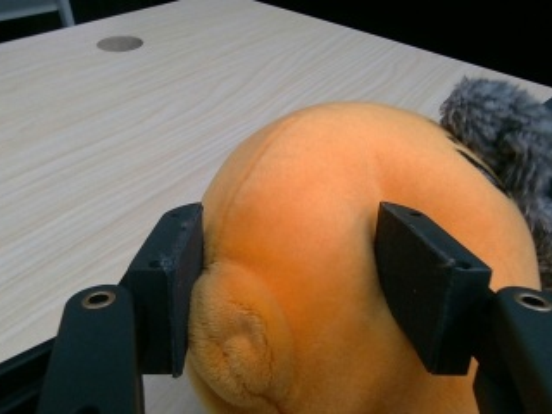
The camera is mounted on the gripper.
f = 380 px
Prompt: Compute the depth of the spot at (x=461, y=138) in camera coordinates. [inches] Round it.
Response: 5 inches

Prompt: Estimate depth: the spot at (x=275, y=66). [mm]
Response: 389 millimeters

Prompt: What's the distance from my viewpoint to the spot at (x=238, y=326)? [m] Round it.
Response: 0.09 meters

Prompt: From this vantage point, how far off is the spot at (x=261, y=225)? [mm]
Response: 98 millimeters

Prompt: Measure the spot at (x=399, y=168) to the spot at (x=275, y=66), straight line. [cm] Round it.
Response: 31 centimeters

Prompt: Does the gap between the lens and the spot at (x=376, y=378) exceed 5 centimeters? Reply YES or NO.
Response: YES

